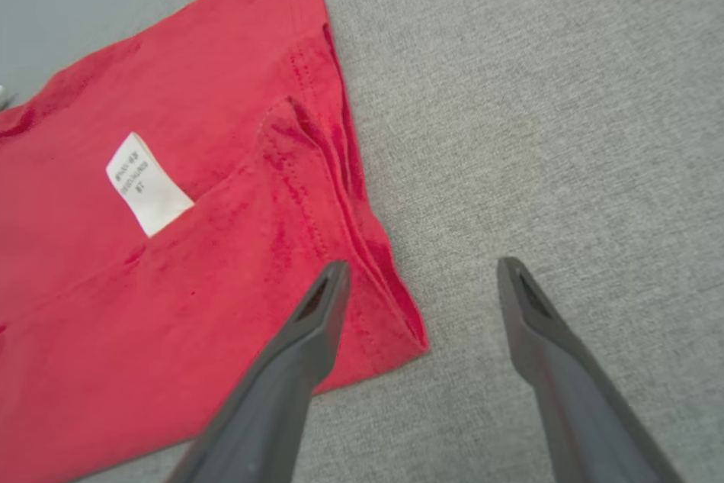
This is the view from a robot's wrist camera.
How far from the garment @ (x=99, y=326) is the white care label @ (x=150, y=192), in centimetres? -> 6.2 centimetres
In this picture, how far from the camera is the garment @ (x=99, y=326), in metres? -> 0.151 metres
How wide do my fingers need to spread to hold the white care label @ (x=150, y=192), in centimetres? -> 3.2 centimetres
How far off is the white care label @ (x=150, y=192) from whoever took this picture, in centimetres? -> 14.2 centimetres
